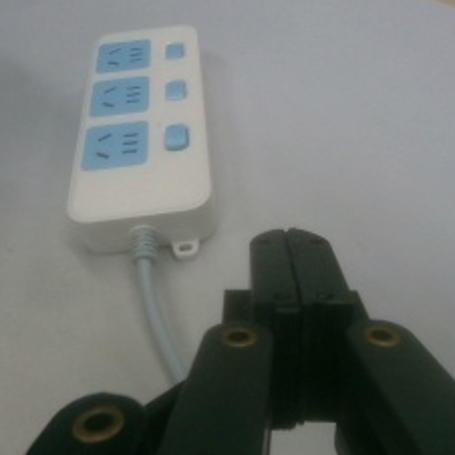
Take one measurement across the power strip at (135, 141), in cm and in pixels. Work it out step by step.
True size: about 7.0 cm
Opposite edges: (77, 141), (206, 141)
Size in the image = 206 - 77 = 129 px
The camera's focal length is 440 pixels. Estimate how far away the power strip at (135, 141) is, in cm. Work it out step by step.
Depth = focal length * true size / size in the image = 440 * 7.0 / 129 = 23.9 cm
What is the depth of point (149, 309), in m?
0.198
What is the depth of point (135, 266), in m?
0.217
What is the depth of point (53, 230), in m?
0.239
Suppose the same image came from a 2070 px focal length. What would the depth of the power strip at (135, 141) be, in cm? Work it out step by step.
Depth = focal length * true size / size in the image = 2070 * 7.0 / 129 = 112.3 cm
